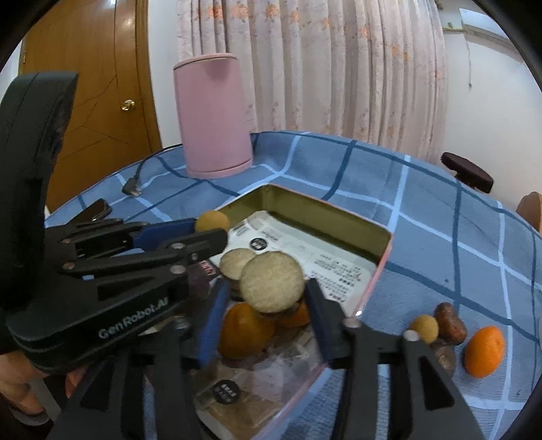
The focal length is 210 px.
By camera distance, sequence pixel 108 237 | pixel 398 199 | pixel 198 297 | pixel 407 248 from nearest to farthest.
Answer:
pixel 108 237
pixel 198 297
pixel 407 248
pixel 398 199

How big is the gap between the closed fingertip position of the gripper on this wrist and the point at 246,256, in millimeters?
40

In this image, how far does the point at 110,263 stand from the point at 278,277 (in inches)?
3.16

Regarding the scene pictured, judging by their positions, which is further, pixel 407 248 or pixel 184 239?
pixel 407 248

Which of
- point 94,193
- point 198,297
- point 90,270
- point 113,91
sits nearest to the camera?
point 90,270

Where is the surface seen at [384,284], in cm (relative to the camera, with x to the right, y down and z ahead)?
(11.1, 4.9, 16.6)

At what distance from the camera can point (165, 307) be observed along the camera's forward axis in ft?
0.228

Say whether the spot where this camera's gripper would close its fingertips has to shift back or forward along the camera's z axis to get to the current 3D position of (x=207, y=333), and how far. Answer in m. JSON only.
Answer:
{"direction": "back", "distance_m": 0.058}

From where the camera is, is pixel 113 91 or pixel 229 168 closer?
pixel 229 168

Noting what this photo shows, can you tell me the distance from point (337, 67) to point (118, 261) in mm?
1334

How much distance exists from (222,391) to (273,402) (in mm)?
34

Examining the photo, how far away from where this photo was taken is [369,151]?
0.990 feet

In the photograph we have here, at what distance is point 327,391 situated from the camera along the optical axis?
10.2cm

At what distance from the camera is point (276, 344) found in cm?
13.3

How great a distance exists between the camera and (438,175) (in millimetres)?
237

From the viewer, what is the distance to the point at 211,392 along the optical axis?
104 millimetres

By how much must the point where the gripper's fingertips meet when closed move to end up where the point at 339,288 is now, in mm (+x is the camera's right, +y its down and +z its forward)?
(63, 12, 36)

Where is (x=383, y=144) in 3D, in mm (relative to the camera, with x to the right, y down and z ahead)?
(902, -666, 1294)

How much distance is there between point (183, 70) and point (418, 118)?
202.1 cm

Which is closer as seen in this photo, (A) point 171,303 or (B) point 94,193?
(A) point 171,303

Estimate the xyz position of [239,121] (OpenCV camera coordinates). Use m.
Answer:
(-0.045, -0.193, 0.325)

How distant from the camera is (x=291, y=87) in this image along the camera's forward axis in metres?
0.889

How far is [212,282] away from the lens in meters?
0.177

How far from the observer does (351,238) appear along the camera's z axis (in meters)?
0.190

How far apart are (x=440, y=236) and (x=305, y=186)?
222mm

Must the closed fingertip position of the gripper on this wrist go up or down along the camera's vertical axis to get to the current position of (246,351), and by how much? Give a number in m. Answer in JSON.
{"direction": "down", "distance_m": 0.036}
